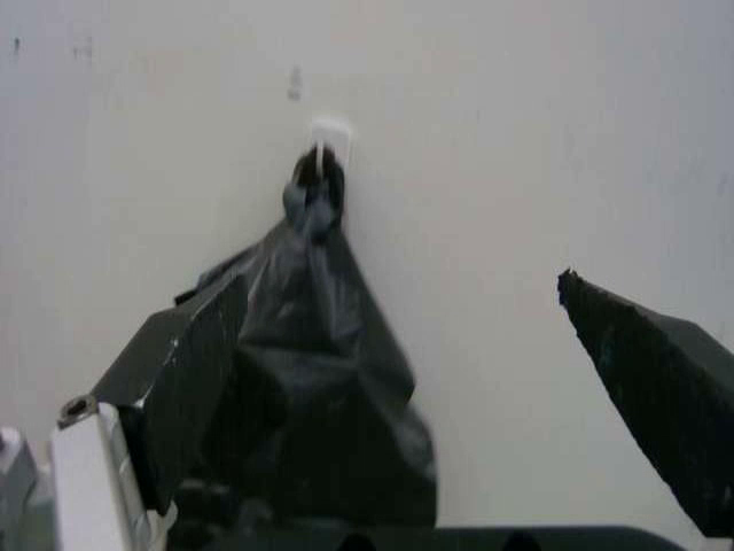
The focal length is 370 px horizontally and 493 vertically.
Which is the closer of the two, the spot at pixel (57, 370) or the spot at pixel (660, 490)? Of the spot at pixel (57, 370) and the spot at pixel (660, 490), the camera is closer to the spot at pixel (660, 490).
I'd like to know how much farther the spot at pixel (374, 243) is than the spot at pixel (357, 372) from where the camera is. The difference in camera distance, the spot at pixel (374, 243) minus the spot at pixel (357, 372), is 7.5 centimeters.
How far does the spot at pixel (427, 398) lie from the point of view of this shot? From the viewpoint of this photo, the spot at pixel (427, 398) is 43.3 centimeters away.
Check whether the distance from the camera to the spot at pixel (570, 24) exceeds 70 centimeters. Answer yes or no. no
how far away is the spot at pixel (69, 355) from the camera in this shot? The spot at pixel (69, 355) sits 48.3 centimeters from the camera.
